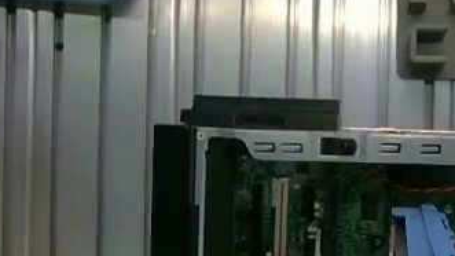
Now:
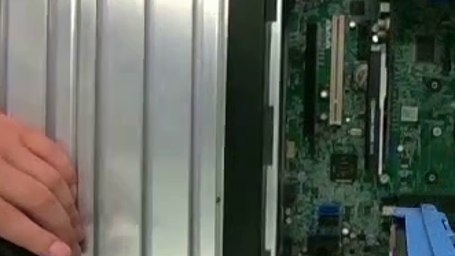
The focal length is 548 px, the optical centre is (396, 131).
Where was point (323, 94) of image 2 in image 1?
[268, 254]
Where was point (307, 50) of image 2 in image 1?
[253, 208]
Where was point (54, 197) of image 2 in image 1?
out of view
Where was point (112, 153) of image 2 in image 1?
out of view
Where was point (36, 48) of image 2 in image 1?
out of view
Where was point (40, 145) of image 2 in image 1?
out of view
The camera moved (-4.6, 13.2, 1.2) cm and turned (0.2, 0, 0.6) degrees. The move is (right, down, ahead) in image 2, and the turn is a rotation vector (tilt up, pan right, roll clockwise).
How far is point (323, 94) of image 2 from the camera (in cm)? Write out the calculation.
In image 1: (268, 254)
Lens distortion: small
With the camera's turn undone = (268, 254) rotated by (-0.2, 0, -0.6) degrees = (269, 257)
Parallax in y = 257 - 94 = 163 px
Pixels from centre = 257 - 131 = 126 px
Depth = (focal length × move down - pixels from centre × move ahead) / parallax = (548 × 13.2 - 126 × 1.2) / 163 = (7233.6 - 151.2) / 163 = 7082.4 / 163 = 43.5 cm
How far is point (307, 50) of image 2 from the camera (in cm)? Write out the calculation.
In image 1: (253, 208)
Lens distortion: small
With the camera's turn undone = (253, 208) rotated by (-0.2, 0, -0.6) degrees = (254, 211)
Parallax in y = 211 - 50 = 161 px
Pixels from centre = 211 - 131 = 80 px
Depth = (focal length × move down - pixels from centre × move ahead) / parallax = (548 × 13.2 - 80 × 1.2) / 161 = (7233.6 - 96) / 161 = 7137.6 / 161 = 44.3 cm
